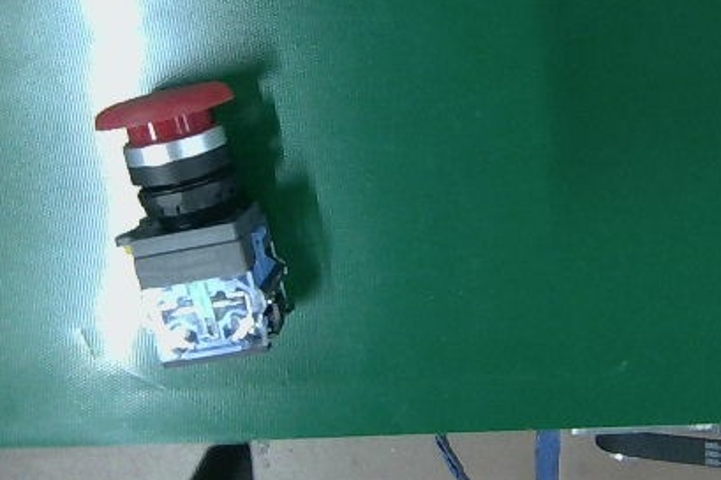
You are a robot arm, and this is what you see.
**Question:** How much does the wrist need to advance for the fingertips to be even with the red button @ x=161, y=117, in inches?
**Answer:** about 3.0 inches

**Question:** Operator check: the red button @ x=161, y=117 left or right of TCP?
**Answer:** left

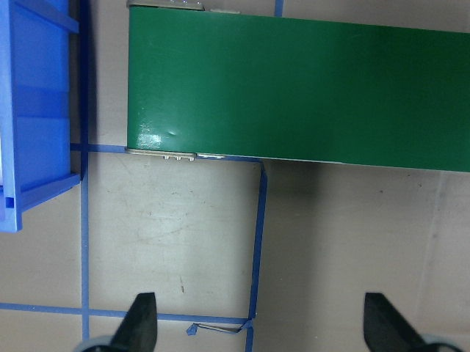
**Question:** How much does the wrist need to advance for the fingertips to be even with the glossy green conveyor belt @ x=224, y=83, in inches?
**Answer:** about 9.0 inches

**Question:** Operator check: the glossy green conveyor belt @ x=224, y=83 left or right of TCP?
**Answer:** left

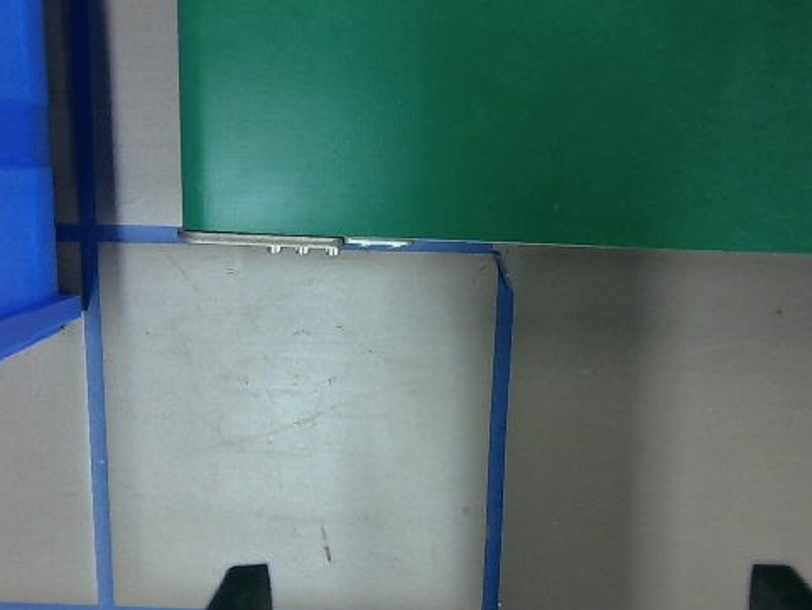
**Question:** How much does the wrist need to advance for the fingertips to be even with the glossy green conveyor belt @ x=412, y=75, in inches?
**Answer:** about 8.9 inches

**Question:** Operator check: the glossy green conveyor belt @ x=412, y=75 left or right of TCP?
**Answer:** left

